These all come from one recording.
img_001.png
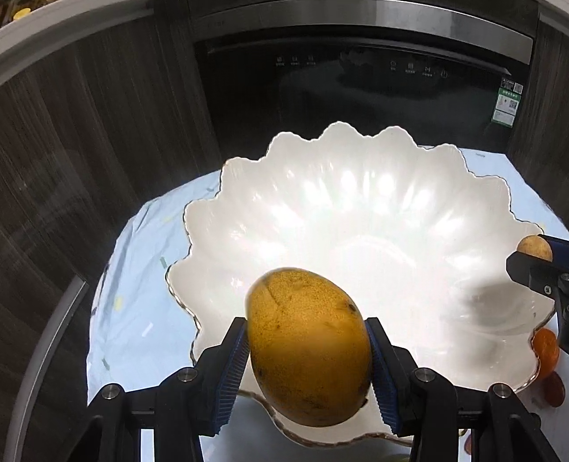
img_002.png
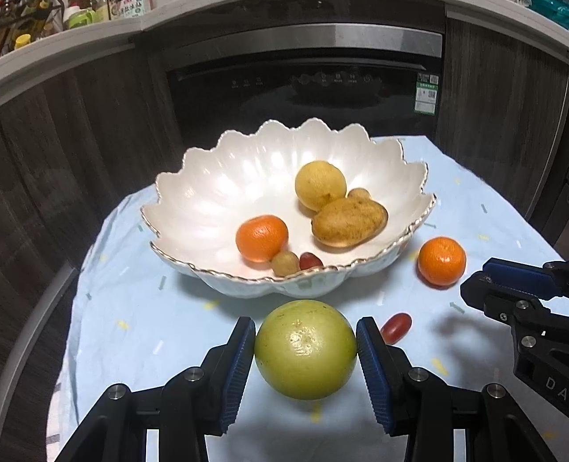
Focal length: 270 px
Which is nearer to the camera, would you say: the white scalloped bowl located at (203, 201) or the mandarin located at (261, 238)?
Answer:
the mandarin
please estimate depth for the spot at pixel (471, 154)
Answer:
0.468 m
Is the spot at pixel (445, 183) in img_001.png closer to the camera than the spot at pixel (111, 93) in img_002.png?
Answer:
yes
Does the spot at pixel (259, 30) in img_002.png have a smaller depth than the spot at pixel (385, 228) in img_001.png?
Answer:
no
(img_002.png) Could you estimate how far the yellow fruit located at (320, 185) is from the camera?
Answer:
0.260 m
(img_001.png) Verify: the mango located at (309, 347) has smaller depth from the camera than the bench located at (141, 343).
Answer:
yes
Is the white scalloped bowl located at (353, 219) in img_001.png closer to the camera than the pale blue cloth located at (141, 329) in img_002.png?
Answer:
no
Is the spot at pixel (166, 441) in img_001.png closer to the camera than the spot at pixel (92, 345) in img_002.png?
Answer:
yes
